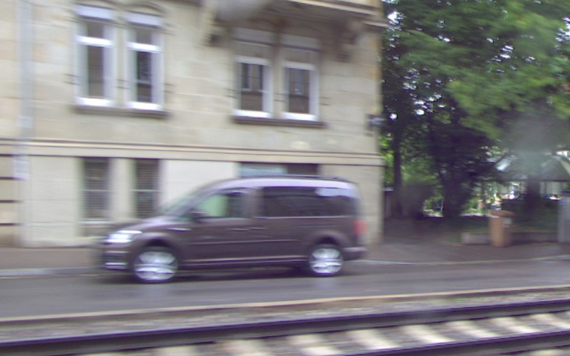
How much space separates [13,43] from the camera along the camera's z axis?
14.7 meters

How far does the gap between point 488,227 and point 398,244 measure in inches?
140

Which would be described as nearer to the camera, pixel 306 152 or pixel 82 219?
pixel 82 219

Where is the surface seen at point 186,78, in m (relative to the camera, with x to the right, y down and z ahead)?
(-2.24, -2.25, 15.75)

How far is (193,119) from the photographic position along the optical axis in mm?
15804

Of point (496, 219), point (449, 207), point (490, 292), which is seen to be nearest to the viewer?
point (490, 292)

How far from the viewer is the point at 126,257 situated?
10694mm

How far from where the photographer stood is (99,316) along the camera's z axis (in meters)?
6.84

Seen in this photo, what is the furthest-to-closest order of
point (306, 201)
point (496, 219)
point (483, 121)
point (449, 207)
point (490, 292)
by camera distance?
point (449, 207) → point (496, 219) → point (483, 121) → point (306, 201) → point (490, 292)

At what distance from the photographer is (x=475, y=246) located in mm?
17030

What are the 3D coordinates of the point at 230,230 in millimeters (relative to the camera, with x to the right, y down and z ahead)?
(-897, 898, 11269)

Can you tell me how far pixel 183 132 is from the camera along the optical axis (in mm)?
15751

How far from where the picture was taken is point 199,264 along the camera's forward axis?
1118 cm

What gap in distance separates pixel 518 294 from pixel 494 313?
53.4 inches

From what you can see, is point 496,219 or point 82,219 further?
point 496,219

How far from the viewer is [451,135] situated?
22.8 meters

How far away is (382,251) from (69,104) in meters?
7.72

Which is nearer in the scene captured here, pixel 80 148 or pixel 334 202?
pixel 334 202

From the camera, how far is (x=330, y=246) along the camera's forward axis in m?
11.8

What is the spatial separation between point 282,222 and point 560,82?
8335 mm

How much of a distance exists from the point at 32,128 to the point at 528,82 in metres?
11.0

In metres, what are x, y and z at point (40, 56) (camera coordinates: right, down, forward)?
(-5.03, -2.44, 14.76)

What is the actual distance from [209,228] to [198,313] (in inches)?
164
